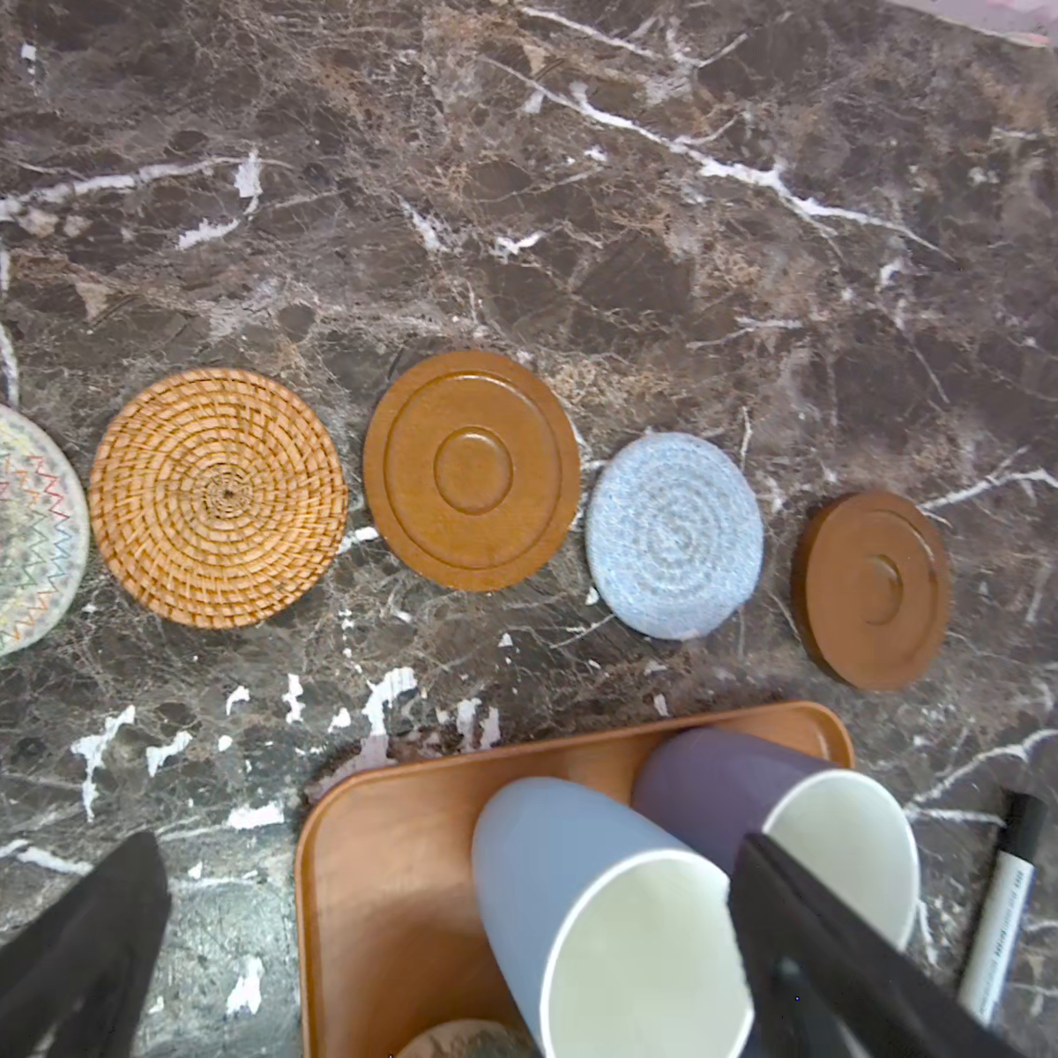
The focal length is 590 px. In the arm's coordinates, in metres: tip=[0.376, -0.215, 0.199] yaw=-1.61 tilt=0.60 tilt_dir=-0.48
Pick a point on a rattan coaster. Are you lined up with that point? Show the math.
Rattan coaster: at (214, 482)
Spot straight below the gripper: (323, 679)
Offset right in the picture ≈ -0.047 m
Offset up in the picture ≈ 0.083 m
Picture right, in the arm's axes = (cos(yaw), sin(yaw)) = (cos(-1.61), sin(-1.61)) = (-0.039, -0.999)
Picture up, in the arm's axes = (-sin(yaw), cos(yaw)) = (0.999, -0.039)
Move = offset right · picture right + offset up · picture up = -0.047 · (-0.039, -0.999) + 0.083 · (0.999, -0.039) = (0.085, 0.044) m
Target = tip + move = (0.376, -0.215) + (0.085, 0.044) = (0.461, -0.171) m
Length of the move = √(0.085² + 0.044²) = 0.096 m
Lined up (within 0.02 m)? 0.096 ≥ 0.02, so no
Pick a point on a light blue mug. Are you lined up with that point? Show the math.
Light blue mug: at (591, 964)
Spot straight below the gripper: (323, 679)
Offset right in the picture ≈ 0.101 m
Offset up in the picture ≈ -0.101 m
Picture right, in the arm's axes = (cos(yaw), sin(yaw)) = (cos(-1.61), sin(-1.61)) = (-0.039, -0.999)
Picture up, in the arm's axes = (-sin(yaw), cos(yaw)) = (0.999, -0.039)
Move = offset right · picture right + offset up · picture up = 0.101 · (-0.039, -0.999) + (-0.101) · (0.999, -0.039) = (-0.105, -0.097) m
Target = tip + move = (0.376, -0.215) + (-0.105, -0.097) = (0.271, -0.312) m
Length of the move = √((-0.105)² + (-0.097)²) = 0.143 m
Lined up (within 0.02 m)? 0.143 ≥ 0.02, so no
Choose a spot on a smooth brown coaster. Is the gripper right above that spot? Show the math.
Smooth brown coaster: at (473, 465)
Spot straight below the gripper: (323, 679)
Offset right in the picture ≈ 0.070 m
Offset up in the picture ≈ 0.095 m
Picture right, in the arm's axes = (cos(yaw), sin(yaw)) = (cos(-1.61), sin(-1.61)) = (-0.039, -0.999)
Picture up, in the arm's axes = (-sin(yaw), cos(yaw)) = (0.999, -0.039)
Move = offset right · picture right + offset up · picture up = 0.070 · (-0.039, -0.999) + 0.095 · (0.999, -0.039) = (0.092, -0.074) m
Target = tip + move = (0.376, -0.215) + (0.092, -0.074) = (0.468, -0.289) m
Length of the move = √(0.092² + (-0.074)²) = 0.118 m
Lined up (within 0.02 m)? 0.118 ≥ 0.02, so no
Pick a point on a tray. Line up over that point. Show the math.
Tray: at (397, 960)
Spot straight below the gripper: (323, 679)
Offset right in the picture ≈ 0.035 m
Offset up in the picture ≈ -0.121 m
Picture right, in the arm's axes = (cos(yaw), sin(yaw)) = (cos(-1.61), sin(-1.61)) = (-0.039, -0.999)
Picture up, in the arm's axes = (-sin(yaw), cos(yaw)) = (0.999, -0.039)
Move = offset right · picture right + offset up · picture up = 0.035 · (-0.039, -0.999) + (-0.121) · (0.999, -0.039) = (-0.122, -0.030) m
Target = tip + move = (0.376, -0.215) + (-0.122, -0.030) = (0.254, -0.245) m
Length of the move = √((-0.122)² + (-0.030)²) = 0.126 m
Already lined up (within 0.02 m)? 0.126 ≥ 0.02, so no
